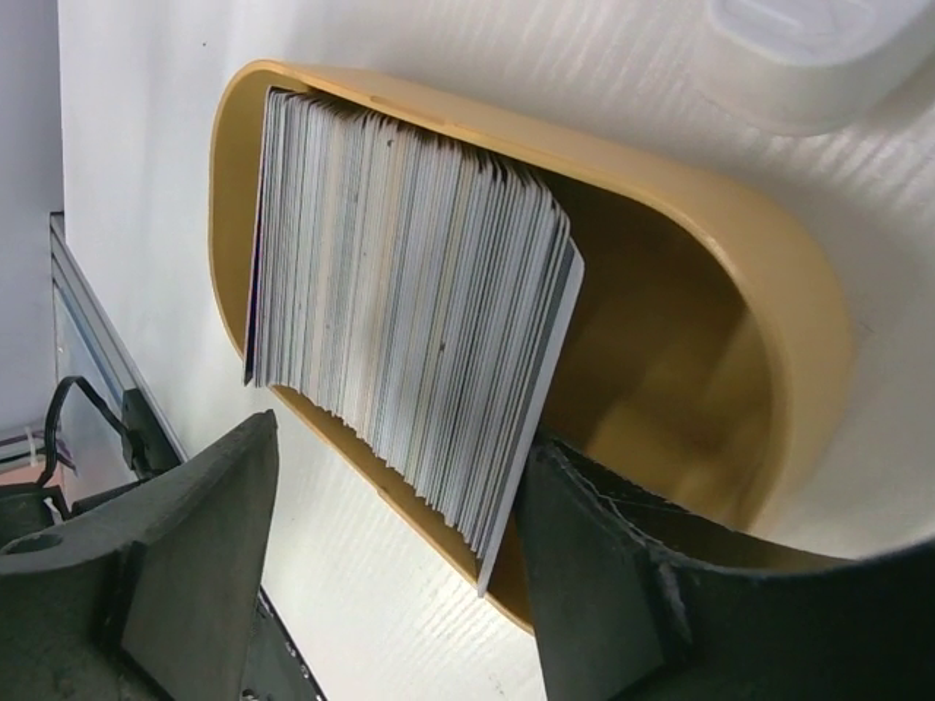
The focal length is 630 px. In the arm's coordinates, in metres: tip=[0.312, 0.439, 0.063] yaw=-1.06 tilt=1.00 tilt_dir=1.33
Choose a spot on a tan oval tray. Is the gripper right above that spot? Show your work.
Tan oval tray: pixel (699, 387)
Spot straight below the gripper: (428, 411)
Offset right in the picture ~ 0.050 m
Offset up in the picture ~ 0.011 m
Picture right, in the arm's axes = (cos(yaw), sin(yaw)) = (cos(-1.06), sin(-1.06)) = (0.489, -0.872)
Picture up, in the arm's axes = (-sin(yaw), cos(yaw)) = (0.872, 0.489)
Move = offset right * picture right + offset up * picture up = 0.050 * (0.489, -0.872) + 0.011 * (0.872, 0.489) = (0.034, -0.038) m
Target = tip + move = (0.312, 0.439) + (0.034, -0.038) = (0.346, 0.401) m
Distance to move = sqrt(0.034**2 + (-0.038)**2) = 0.051 m
Lined up (within 0.02 m)? 0.051 >= 0.02, so no
